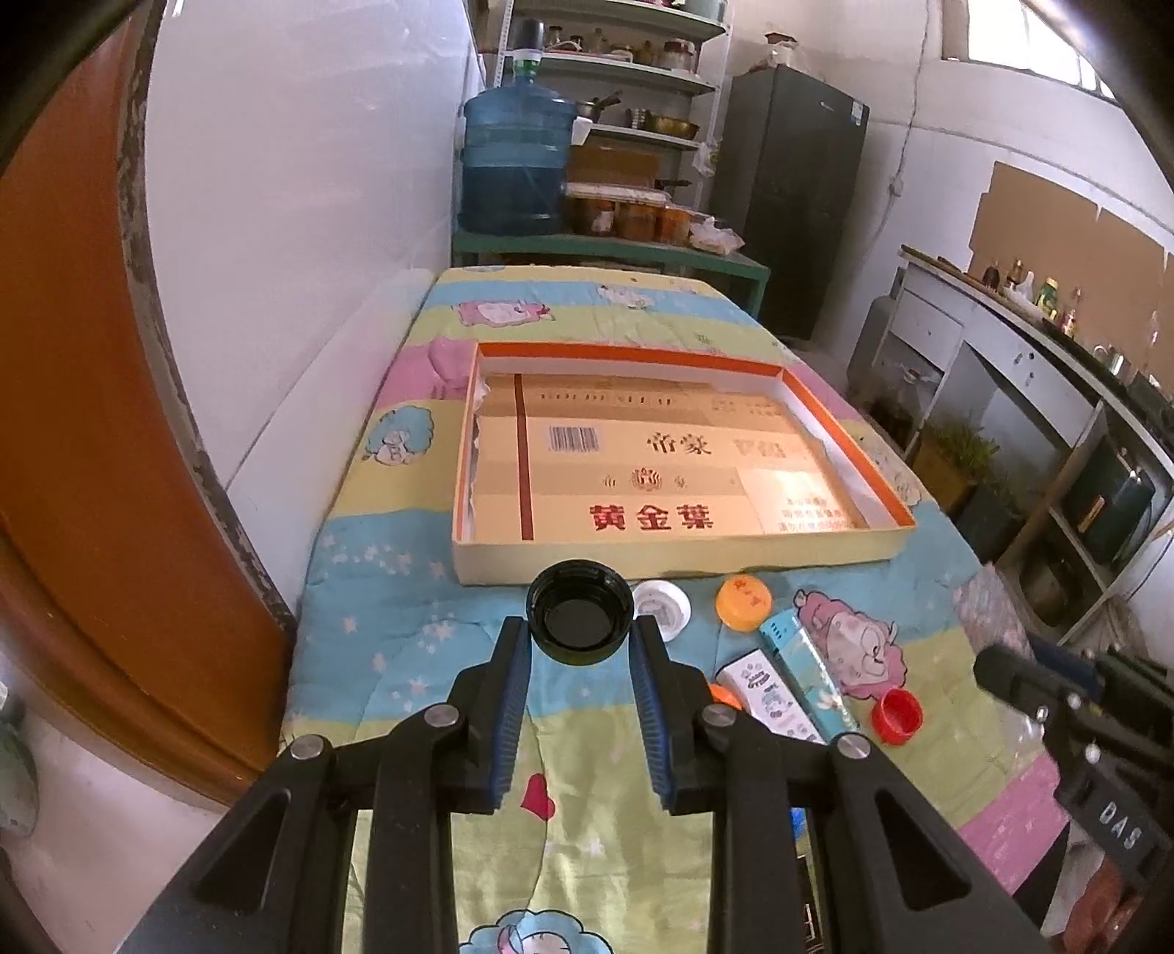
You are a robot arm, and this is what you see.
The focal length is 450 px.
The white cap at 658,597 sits 0.221 m from the camera.
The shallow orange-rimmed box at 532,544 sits 0.201 m from the camera.
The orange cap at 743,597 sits 0.218 m from the camera.
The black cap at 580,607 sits 0.129 m from the camera.
